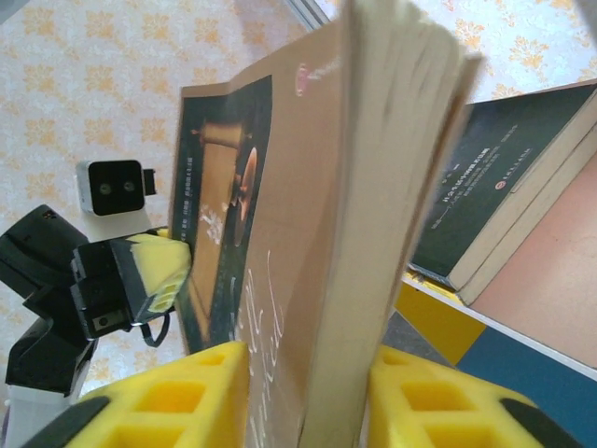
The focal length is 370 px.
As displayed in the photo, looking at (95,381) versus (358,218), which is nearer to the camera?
(358,218)

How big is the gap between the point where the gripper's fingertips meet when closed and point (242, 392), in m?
0.018

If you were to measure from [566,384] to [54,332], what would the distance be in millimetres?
509

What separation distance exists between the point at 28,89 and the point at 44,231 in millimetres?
475

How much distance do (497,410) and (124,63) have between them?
784mm

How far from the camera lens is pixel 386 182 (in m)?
0.066

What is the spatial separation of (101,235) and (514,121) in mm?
307

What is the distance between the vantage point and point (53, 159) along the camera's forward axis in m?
0.656

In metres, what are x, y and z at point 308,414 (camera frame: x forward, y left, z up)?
(0.079, -0.001, -0.042)

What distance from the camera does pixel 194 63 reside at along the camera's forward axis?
2.341ft

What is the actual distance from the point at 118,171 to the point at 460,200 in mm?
247

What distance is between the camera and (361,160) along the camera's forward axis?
64mm

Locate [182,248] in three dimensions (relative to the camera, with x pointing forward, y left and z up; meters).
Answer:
(0.233, 0.077, -0.018)

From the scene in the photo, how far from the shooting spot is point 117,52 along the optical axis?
2.193 ft

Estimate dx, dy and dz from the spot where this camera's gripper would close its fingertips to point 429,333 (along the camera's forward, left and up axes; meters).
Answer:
(0.367, -0.161, -0.108)

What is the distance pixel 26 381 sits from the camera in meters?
0.342

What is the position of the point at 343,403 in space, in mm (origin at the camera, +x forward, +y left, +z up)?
(78, -9, -39)

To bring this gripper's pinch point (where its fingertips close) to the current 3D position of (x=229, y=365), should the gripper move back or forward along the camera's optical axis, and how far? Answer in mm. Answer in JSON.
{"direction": "back", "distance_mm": 18}

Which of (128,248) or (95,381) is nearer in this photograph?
(128,248)

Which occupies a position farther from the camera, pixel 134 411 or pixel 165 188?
pixel 165 188

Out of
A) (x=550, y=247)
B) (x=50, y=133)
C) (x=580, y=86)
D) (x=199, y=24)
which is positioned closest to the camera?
(x=550, y=247)

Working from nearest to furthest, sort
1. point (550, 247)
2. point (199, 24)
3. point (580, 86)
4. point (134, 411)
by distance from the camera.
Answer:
1. point (134, 411)
2. point (550, 247)
3. point (580, 86)
4. point (199, 24)

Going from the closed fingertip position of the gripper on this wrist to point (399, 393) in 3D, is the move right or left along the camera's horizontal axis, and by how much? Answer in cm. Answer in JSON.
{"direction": "right", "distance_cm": 1.7}

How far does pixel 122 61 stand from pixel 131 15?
0.278 feet

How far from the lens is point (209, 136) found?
0.196m

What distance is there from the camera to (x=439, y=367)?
0.246 ft

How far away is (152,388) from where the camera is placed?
6.9 cm
